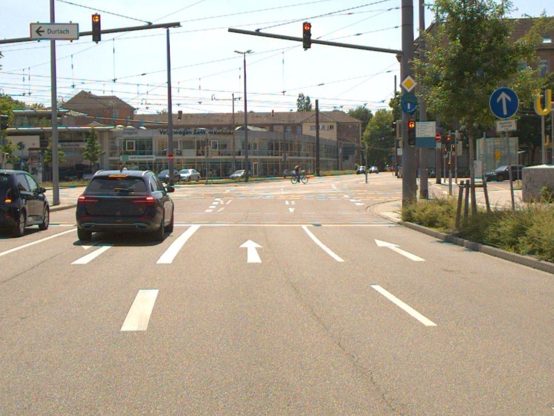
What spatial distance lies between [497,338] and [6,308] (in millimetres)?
5242

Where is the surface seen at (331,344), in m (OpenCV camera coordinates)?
(0.50, 1.18, 7.64)

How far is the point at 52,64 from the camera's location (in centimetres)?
3377

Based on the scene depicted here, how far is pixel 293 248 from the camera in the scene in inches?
672

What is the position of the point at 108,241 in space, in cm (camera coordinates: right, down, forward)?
(-371, 68, 1858)

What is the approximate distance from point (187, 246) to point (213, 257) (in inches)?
91.6

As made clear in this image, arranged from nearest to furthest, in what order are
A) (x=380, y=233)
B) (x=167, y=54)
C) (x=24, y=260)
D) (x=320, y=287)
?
(x=320, y=287) < (x=24, y=260) < (x=380, y=233) < (x=167, y=54)

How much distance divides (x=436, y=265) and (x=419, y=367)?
724 cm

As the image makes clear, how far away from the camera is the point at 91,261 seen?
14195mm

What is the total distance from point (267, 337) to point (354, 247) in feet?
31.5

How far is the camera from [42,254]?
1539cm

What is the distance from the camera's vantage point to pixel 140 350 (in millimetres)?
7222

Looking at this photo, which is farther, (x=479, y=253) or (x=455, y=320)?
(x=479, y=253)

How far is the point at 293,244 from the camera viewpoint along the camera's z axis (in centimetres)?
1802

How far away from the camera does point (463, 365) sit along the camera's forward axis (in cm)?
680

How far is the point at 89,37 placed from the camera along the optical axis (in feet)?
88.6

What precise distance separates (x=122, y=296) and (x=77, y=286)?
112 cm

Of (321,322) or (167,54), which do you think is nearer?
(321,322)

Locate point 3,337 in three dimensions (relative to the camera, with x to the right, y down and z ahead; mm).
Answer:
(-2501, 1127, 7742)

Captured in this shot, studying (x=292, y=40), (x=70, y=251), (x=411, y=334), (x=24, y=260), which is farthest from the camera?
(x=292, y=40)

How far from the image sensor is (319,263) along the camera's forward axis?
554 inches

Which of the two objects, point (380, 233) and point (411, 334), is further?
point (380, 233)

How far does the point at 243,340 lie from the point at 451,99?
13.1 meters
